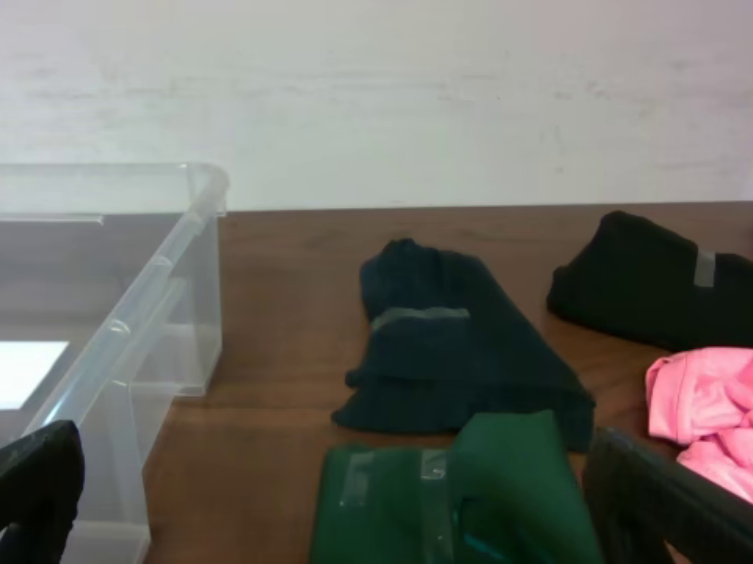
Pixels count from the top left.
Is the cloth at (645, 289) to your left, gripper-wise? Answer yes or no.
No
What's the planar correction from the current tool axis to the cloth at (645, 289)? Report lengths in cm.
It's 23.8 cm right and 9.6 cm down.
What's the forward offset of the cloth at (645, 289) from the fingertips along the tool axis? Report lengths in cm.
Around 28.0 cm forward.
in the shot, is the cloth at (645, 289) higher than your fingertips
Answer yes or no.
Yes.
